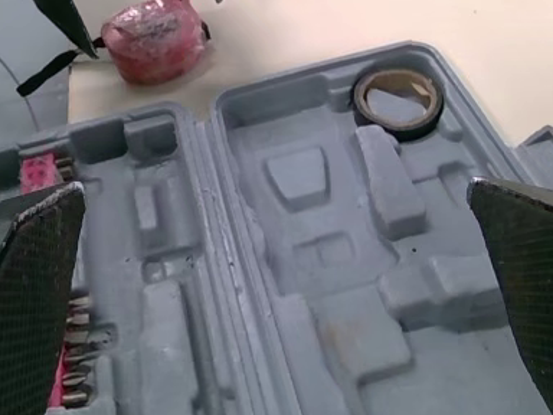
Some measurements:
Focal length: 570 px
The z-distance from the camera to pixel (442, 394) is two hundred seventeen millimetres.
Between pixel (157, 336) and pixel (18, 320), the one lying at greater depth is pixel (157, 336).
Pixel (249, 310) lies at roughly two hundred thirty-one millimetres from the camera.
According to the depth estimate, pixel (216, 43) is three hundred forty millimetres from the camera.
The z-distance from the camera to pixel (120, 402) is two hundred eighteen millimetres.
